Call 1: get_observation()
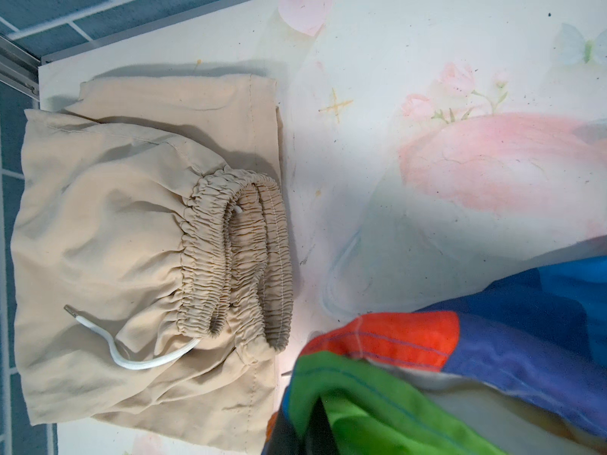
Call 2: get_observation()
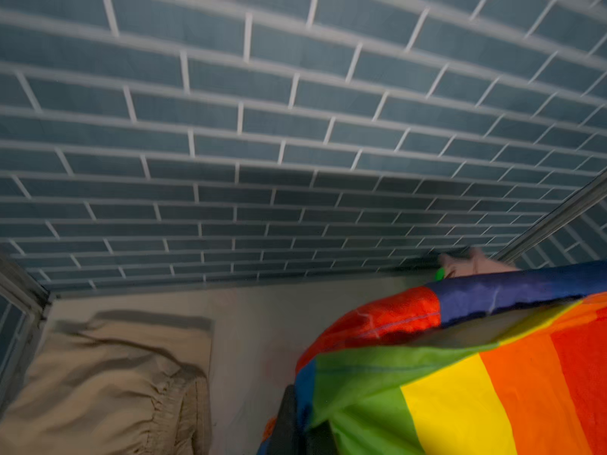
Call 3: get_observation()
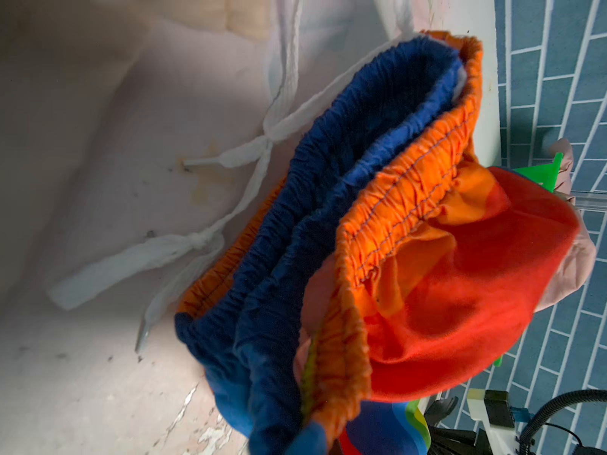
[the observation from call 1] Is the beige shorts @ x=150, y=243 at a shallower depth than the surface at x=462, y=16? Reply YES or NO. YES
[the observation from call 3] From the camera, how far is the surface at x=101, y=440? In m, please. The surface at x=101, y=440 lies at roughly 0.088 m from the camera.
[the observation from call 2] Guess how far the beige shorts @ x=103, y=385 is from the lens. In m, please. The depth of the beige shorts @ x=103, y=385 is 0.371 m.
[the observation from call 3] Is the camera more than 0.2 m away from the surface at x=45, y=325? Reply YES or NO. NO
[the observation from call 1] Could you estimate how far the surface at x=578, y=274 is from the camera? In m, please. Relative to the camera, the surface at x=578, y=274 sits at a depth of 0.189 m.
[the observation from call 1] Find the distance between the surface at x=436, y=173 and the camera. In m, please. The distance between the lens and the surface at x=436, y=173 is 0.222 m.
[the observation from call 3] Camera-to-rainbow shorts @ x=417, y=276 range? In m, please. The scene depth at the rainbow shorts @ x=417, y=276 is 0.113 m.
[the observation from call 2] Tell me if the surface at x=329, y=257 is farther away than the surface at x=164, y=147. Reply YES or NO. YES
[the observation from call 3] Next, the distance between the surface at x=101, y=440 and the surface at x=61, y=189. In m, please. Measured in 3D, the distance from the surface at x=101, y=440 to the surface at x=61, y=189 is 0.086 m.
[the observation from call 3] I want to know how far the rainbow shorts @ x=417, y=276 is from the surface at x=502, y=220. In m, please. The straight-line distance between the rainbow shorts @ x=417, y=276 and the surface at x=502, y=220 is 0.051 m.
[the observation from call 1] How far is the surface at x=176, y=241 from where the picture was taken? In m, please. From the lens, the surface at x=176, y=241 is about 0.198 m away.
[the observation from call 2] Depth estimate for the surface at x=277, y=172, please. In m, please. The distance between the lens and the surface at x=277, y=172 is 0.416 m.
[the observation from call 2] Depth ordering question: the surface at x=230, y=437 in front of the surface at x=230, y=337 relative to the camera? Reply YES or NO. YES
